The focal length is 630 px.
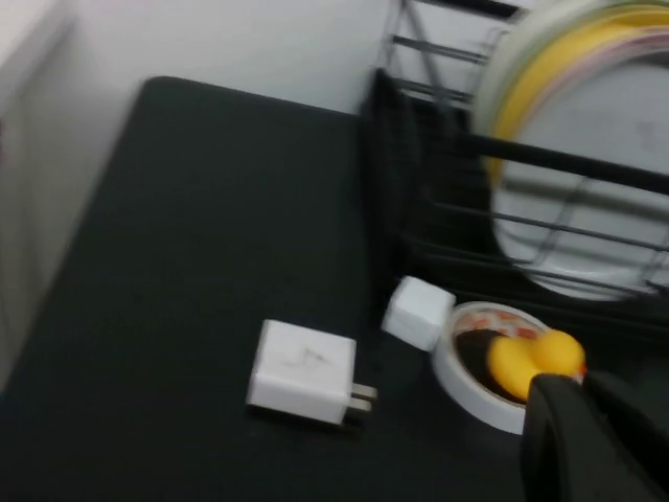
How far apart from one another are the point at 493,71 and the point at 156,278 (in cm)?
32.5

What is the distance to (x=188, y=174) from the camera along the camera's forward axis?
53.7 cm

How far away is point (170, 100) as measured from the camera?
627 mm

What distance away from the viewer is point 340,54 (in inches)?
27.31

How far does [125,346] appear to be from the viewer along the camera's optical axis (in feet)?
1.231

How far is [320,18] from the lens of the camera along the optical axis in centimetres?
66.8

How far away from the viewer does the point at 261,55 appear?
694 mm

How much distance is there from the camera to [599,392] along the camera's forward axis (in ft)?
0.320

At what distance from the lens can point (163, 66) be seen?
70.2 centimetres

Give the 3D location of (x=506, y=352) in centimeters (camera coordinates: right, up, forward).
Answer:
(11.4, -6.0, 41.0)

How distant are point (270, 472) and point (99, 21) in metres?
0.538

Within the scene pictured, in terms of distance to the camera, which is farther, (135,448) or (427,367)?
(427,367)

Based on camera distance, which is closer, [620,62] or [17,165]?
[620,62]

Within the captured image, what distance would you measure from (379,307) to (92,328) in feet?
0.632

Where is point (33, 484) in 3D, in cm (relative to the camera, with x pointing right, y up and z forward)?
(-14.0, -10.6, 30.0)

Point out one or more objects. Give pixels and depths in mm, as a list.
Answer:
- plate [601,131]: 460 mm

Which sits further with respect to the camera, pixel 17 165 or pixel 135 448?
pixel 17 165

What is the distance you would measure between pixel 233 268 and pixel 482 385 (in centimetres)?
18.9
